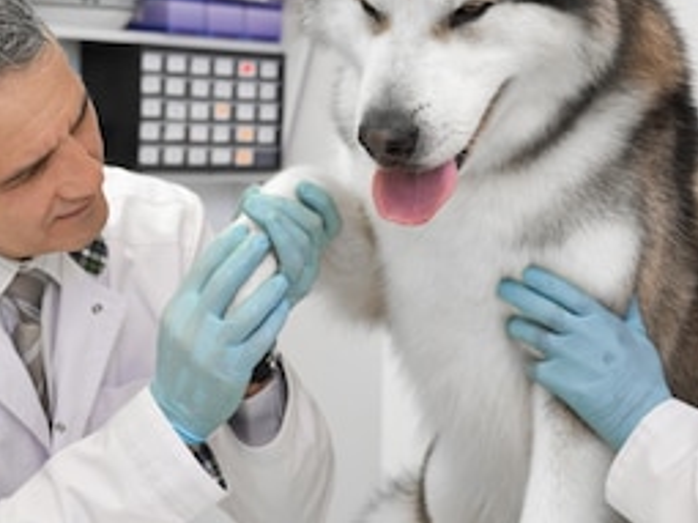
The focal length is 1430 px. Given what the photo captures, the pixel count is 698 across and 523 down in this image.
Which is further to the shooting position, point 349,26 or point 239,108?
point 239,108

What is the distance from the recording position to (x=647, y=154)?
1.45 metres

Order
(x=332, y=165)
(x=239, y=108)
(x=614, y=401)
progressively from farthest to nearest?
(x=239, y=108) → (x=332, y=165) → (x=614, y=401)

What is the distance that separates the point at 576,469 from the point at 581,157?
1.00ft

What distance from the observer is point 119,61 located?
10.8 ft

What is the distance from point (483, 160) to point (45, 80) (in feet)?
1.46

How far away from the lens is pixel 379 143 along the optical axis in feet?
4.09

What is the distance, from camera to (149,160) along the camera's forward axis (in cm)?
329

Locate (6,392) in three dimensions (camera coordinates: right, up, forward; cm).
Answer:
(-36, -14, 152)

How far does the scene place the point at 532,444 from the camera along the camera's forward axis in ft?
4.73

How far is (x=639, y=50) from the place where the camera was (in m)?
1.44

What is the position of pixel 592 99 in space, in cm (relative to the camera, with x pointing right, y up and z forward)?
(24, 16, 141)

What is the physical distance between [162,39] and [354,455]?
111 centimetres

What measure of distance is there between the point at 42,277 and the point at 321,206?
1.09ft

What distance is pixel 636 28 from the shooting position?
4.71 ft

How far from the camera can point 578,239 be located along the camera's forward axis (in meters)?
1.40

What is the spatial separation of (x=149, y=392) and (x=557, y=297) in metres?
0.40

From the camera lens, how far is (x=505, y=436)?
1.48m

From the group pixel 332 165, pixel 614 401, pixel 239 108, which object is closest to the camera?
pixel 614 401

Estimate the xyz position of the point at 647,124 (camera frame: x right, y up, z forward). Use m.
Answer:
(0.31, 0.14, 1.46)

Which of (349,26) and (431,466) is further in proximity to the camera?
(431,466)

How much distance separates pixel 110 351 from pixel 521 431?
0.46 metres

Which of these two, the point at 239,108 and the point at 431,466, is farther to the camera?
the point at 239,108
